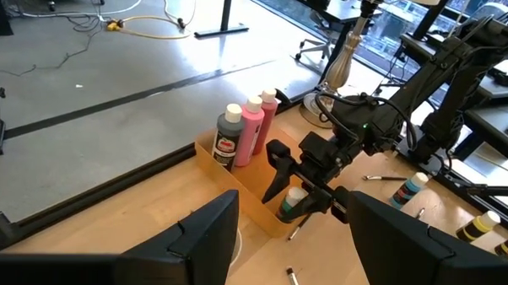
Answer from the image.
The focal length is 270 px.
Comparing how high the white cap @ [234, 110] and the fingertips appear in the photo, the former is higher.
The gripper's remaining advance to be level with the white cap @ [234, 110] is 0.372 m.
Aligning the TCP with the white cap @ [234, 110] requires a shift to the left.
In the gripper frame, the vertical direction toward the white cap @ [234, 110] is down.
